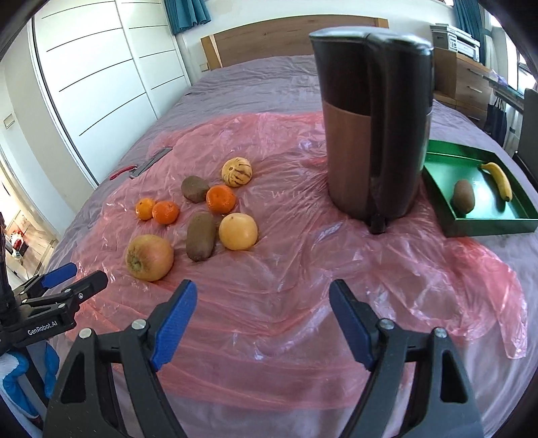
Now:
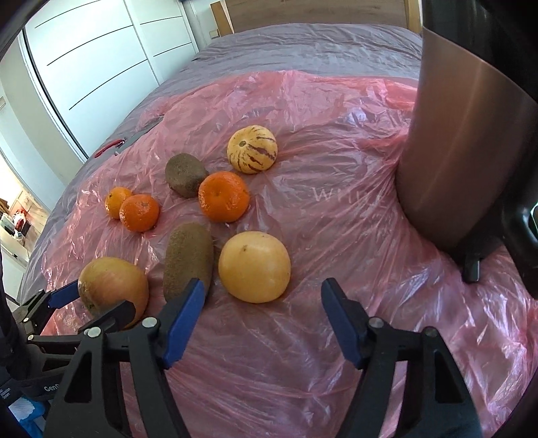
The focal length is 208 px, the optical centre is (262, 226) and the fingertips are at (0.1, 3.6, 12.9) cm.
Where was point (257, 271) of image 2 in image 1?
[239, 230]
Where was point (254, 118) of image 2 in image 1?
[238, 151]
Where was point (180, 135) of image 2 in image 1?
[188, 163]
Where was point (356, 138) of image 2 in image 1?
[301, 160]
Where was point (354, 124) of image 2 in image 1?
[302, 150]
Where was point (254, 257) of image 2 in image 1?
[237, 223]
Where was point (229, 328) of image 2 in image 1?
[224, 263]
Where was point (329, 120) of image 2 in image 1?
[285, 150]
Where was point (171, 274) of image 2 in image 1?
[192, 241]
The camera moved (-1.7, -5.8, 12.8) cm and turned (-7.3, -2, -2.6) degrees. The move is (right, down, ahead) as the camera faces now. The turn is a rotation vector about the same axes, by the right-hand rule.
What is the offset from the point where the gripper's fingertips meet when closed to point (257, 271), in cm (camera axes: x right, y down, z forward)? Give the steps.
Same point in image 1: (239, 230)
Lens distortion: small
Corrected for the turn = (239, 230) rotated by (7.3, 2, 2.6) degrees = (247, 203)
Disparity in y = 203 - 271 = -68 px
Pixels from centre = 203 - 226 = -23 px
Depth = (focal length × move down - pixels from centre × move ahead) / disparity = (208 × (-5.8) - (-23) × 12.8) / (-68) = (-1206.4 - (-294.4)) / (-68) = -912 / (-68) = 13.4 cm
Right of the camera = (x - centre x) × depth / focal length = (257 - 262) × 13.4 / 208 = -0.3 cm
Down from the camera = (y - centre y) × depth / focal length = (271 - 226) × 13.4 / 208 = 2.9 cm
Offset = (right, down, depth) - fingertips = (-0.3, 2.9, 13.4) - (0.1, 3.6, 12.9) = (-0.4, -0.7, 0.5) cm
Would closing now pinch that exact spot? maybe
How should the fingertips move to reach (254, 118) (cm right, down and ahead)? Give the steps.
Same point in image 1: (238, 151)
Lens distortion: too large to triangulate
Depth by eye ≈ 25.0 cm
Right of the camera ≈ -1.1 cm
Down from the camera ≈ -14.5 cm
Offset = (right, down, depth) - fingertips = (-1.1, -14.5, 25.0) - (0.1, 3.6, 12.9) = (-1.2, -18.1, 12.1) cm
Would closing now pinch that exact spot? no
